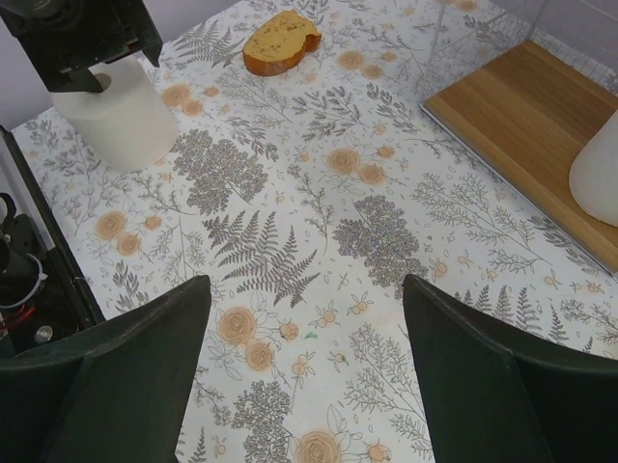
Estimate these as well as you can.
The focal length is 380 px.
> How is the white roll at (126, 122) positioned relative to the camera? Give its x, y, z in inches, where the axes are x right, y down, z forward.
(-8.4, -5.2, 17.3)
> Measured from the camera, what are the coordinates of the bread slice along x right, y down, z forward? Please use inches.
(-1.7, -11.0, 21.7)
